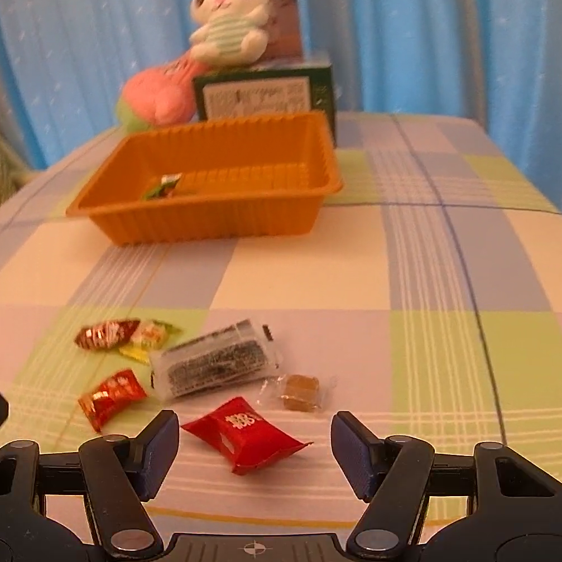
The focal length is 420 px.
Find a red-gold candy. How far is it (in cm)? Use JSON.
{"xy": [113, 397], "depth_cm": 26.3}
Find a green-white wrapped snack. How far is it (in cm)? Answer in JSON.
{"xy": [166, 186], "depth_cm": 46.9}
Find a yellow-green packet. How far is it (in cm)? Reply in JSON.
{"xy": [149, 337], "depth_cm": 30.9}
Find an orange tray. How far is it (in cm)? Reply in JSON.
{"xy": [155, 224], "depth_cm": 40.2}
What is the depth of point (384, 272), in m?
0.351
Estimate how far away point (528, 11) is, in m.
0.503
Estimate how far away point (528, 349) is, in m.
0.264
